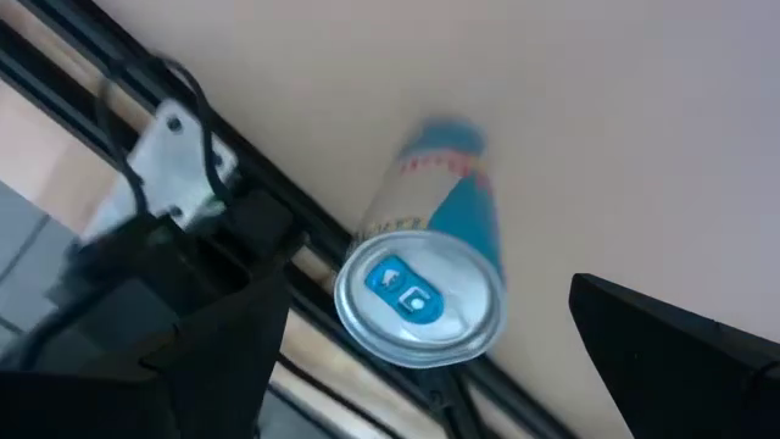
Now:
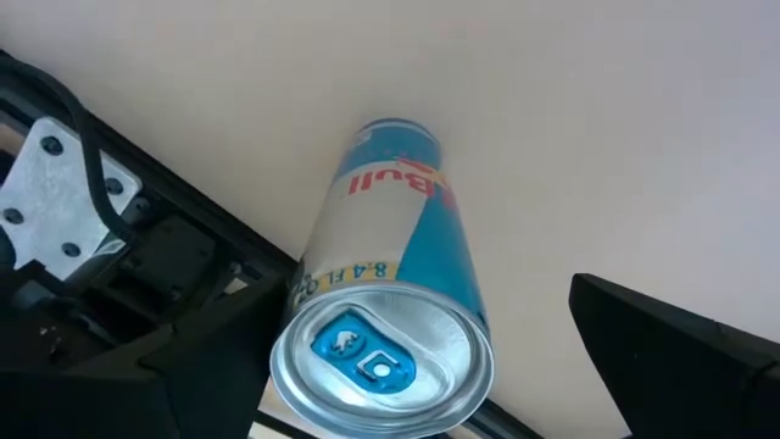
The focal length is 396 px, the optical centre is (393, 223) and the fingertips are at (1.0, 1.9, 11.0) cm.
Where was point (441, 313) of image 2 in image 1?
[464, 262]
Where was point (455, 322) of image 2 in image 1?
[475, 269]
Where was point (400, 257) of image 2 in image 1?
[431, 215]
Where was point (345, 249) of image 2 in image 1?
[392, 208]
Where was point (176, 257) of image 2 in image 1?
[261, 224]
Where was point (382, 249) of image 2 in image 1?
[419, 208]
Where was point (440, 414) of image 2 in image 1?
[461, 350]
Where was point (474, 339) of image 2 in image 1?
[490, 285]
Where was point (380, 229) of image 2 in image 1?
[420, 195]
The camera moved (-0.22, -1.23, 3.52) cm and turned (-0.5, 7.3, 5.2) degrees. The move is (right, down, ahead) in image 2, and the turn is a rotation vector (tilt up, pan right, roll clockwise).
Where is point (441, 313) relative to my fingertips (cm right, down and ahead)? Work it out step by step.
Match in image 1: (464, 262)
Lens distortion: small
Without the rotation = (464, 262) rotated by (0.5, -7.3, -5.2) degrees = (416, 254)
Shift in y = 254 - 313 = -59 px
Pixels from centre = 254 - 223 = 31 px
Depth = (focal length * move down - pixels from centre * move ahead) / shift = (396 * (-1.23) - 31 * 3.52) / (-59) = (-487.08 - 109.12) / (-59) = -596.2 / (-59) = 10.1 cm
Right of the camera = (x - centre x) * depth / focal length = (441 - 393) * 10.1 / 396 = 1.2 cm
Down from the camera = (y - centre y) * depth / focal length = (313 - 223) * 10.1 / 396 = 2.3 cm
From the fingertips = (right, down, depth) - fingertips = (1.2, 2.3, 10.1) - (1.0, 1.9, 11.0) = (0.2, 0.4, -0.9) cm
Is that point where the fingertips would close? yes
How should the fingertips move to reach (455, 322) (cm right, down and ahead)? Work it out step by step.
Match in image 1: (475, 269)
Lens distortion: small
Without the rotation = (475, 269) rotated by (0.5, -7.3, -5.2) degrees = (427, 259)
Shift in y = 259 - 322 = -63 px
Pixels from centre = 259 - 223 = 36 px
Depth = (focal length * move down - pixels from centre * move ahead) / shift = (396 * (-1.23) - 36 * 3.52) / (-63) = (-487.08 - 126.72) / (-63) = -613.8 / (-63) = 9.7 cm
Right of the camera = (x - centre x) * depth / focal length = (455 - 393) * 9.7 / 396 = 1.5 cm
Down from the camera = (y - centre y) * depth / focal length = (322 - 223) * 9.7 / 396 = 2.4 cm
From the fingertips = (right, down, depth) - fingertips = (1.5, 2.4, 9.7) - (1.0, 1.9, 11.0) = (0.5, 0.5, -1.3) cm
Is that point where the fingertips would close? yes
